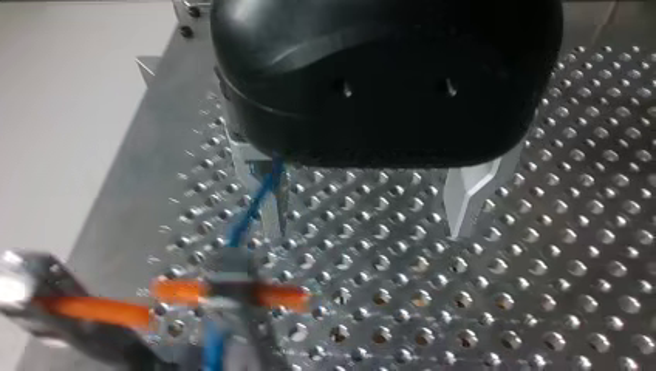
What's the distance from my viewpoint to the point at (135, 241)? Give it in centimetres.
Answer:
Maybe 26.6 cm.
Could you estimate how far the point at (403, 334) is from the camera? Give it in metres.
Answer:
Approximately 0.225 m.
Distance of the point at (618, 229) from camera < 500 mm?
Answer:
Yes.
